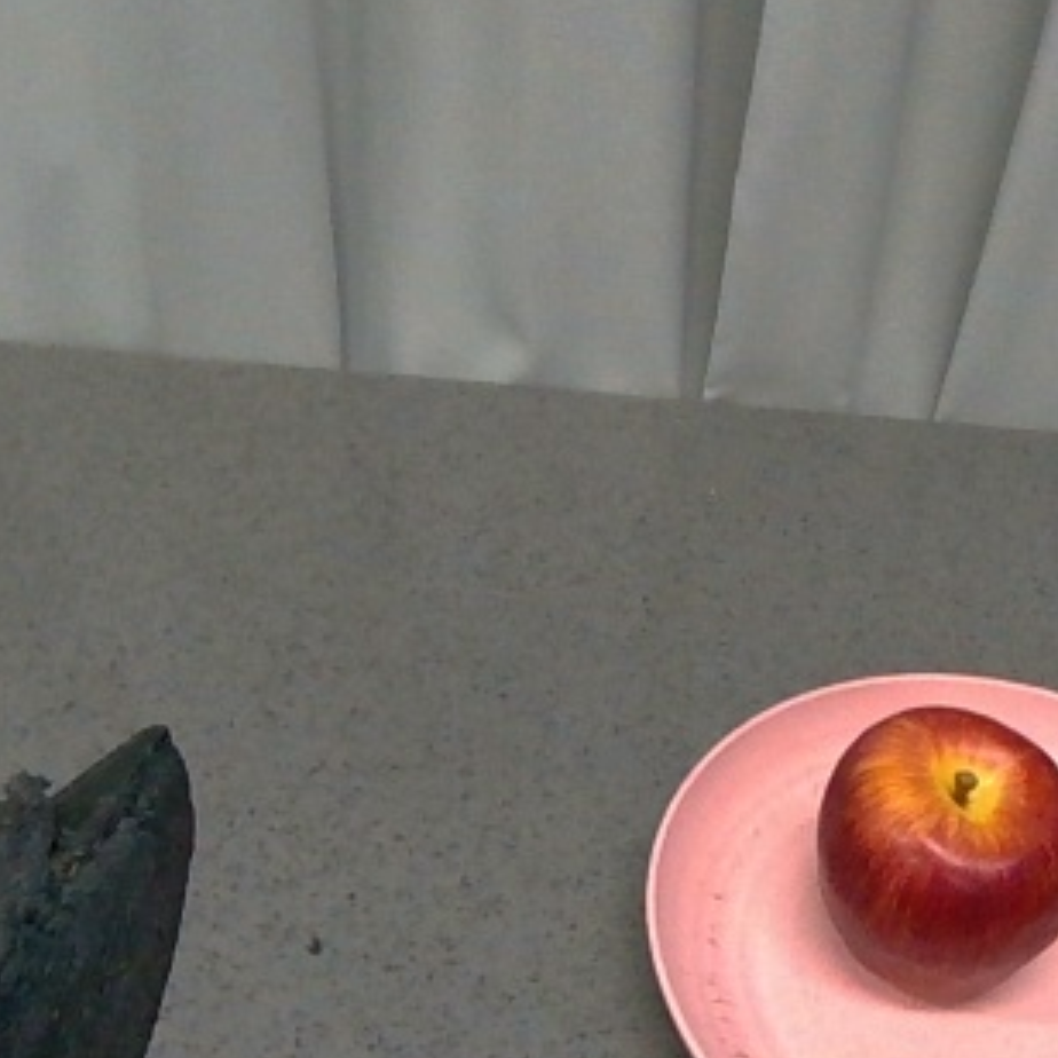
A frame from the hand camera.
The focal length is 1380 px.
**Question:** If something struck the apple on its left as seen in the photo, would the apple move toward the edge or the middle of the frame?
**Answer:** the edge

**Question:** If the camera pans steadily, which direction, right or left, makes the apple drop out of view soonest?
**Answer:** left

